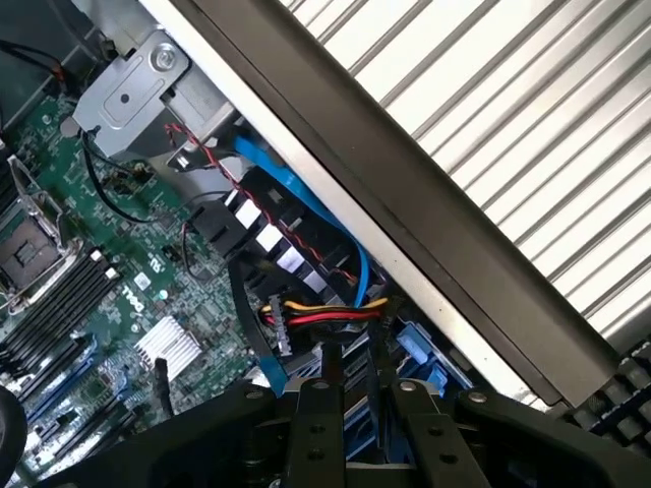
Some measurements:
Estimate the distance between the camera and the spot at 104,316.
=> ~363 mm
Can you see whether the spot at 66,155 or the spot at 542,435 is farther from the camera?
=> the spot at 66,155
Compute the depth of the spot at 165,64 in camera coordinates.
=> ~262 mm
Could you work out the distance between the spot at 165,64 and the spot at 104,316?
=> ~231 mm
Need depth of the spot at 134,325 from the camera.
=> ~357 mm
Which is at a greater distance from the camera, the spot at 429,63 or the spot at 326,314?
=> the spot at 429,63
